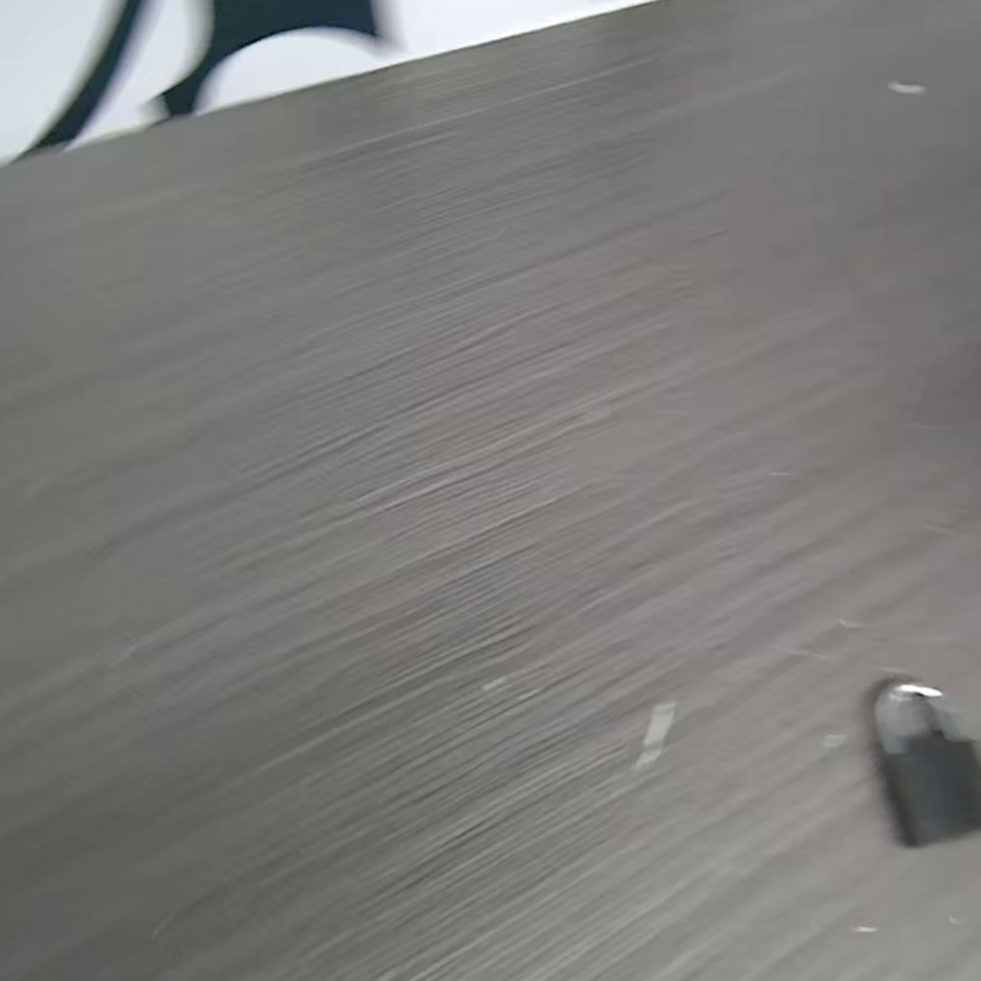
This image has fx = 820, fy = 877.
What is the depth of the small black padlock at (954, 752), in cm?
26.4
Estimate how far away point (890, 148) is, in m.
0.411
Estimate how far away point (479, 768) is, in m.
0.267
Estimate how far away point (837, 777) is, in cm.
27.7
